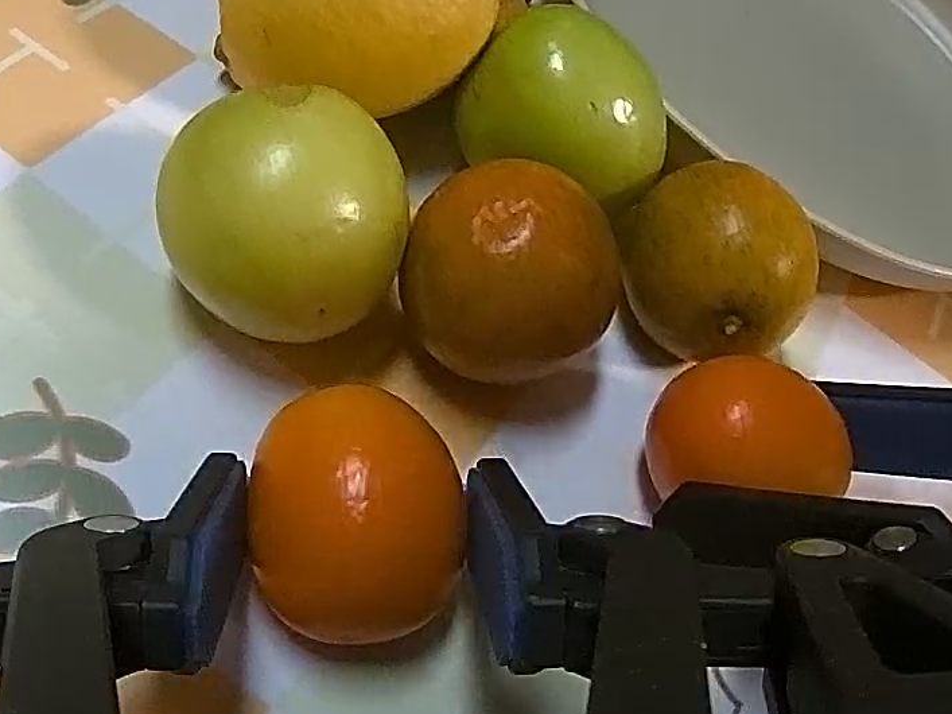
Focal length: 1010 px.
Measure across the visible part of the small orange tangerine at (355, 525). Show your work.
Real span ≈ 4.0 cm
Endpoints: (355, 384), (355, 647)
Span in the image = 647 − 384 = 263 px
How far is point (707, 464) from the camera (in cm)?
17.0
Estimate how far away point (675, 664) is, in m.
0.075
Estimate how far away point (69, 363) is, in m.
0.184
